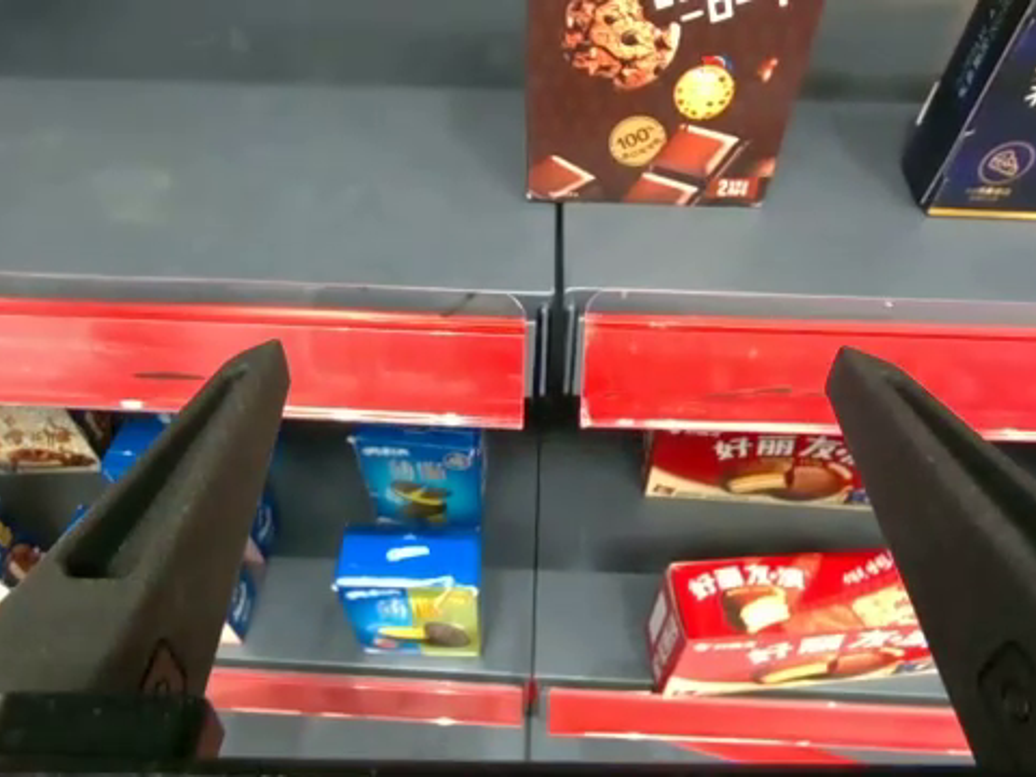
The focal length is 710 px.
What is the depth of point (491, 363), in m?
0.25
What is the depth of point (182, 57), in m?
0.36
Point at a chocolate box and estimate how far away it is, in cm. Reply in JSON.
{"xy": [661, 83], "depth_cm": 23.6}
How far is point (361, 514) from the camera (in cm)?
66.1
